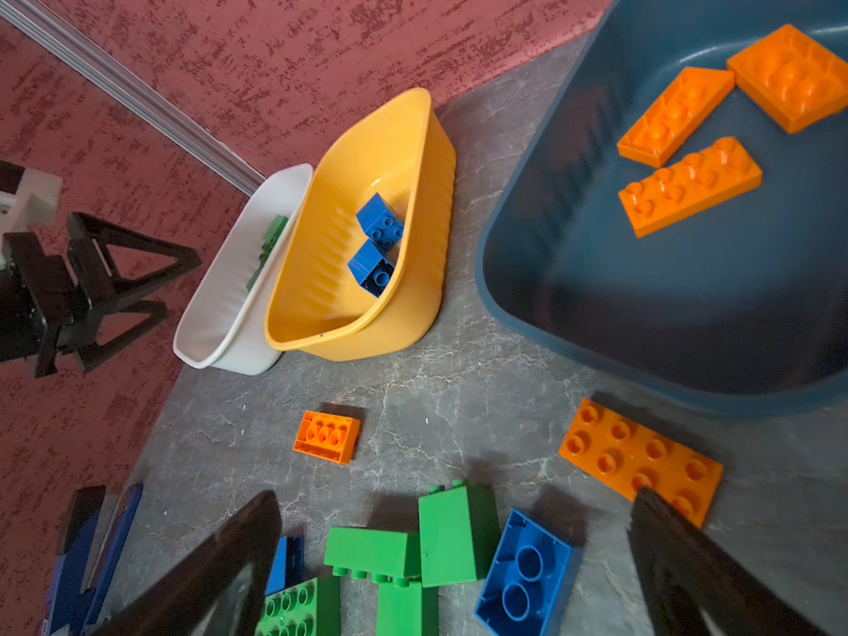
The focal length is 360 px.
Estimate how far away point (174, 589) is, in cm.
6.6
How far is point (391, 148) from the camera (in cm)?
39.9
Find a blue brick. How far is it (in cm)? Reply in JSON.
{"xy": [525, 573], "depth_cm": 16.4}
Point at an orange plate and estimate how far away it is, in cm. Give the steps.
Position in the image: (629, 451)
Edges: (625, 497), (657, 432)
Apparent size = √((657 − 625)² + (497 − 432)²) = 72 px
Physical size ≈ 3.2 cm
Distance from the camera = focal length × physical size ÷ apparent size = 360 × 3.2 ÷ 72 = 16.0 cm
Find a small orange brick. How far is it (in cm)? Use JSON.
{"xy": [326, 436], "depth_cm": 29.6}
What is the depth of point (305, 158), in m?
0.63
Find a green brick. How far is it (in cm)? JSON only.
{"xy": [459, 534], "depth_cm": 17.8}
